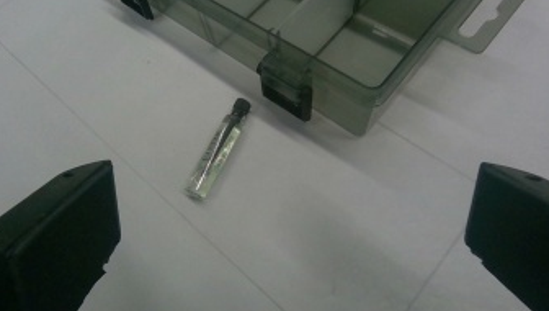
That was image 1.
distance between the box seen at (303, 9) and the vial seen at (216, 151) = 2.9 inches
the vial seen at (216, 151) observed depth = 6.7 inches
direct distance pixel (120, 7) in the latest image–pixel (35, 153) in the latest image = 4.1 inches
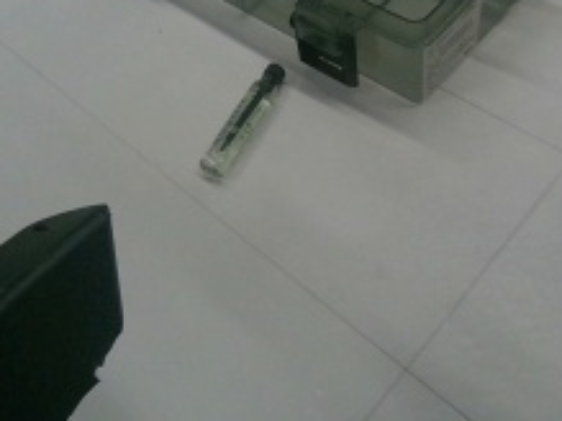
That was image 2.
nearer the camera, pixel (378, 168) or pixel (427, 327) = pixel (427, 327)
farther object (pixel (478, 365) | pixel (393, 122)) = pixel (393, 122)
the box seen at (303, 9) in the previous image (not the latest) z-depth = 5.9 inches
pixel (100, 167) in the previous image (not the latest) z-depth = 3.2 inches
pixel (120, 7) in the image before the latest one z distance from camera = 8.7 inches
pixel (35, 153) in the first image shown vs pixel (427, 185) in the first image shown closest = pixel (427, 185) in the first image shown
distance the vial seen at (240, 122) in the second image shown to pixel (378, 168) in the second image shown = 2.2 inches
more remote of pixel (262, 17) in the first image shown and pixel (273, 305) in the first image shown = pixel (262, 17) in the first image shown
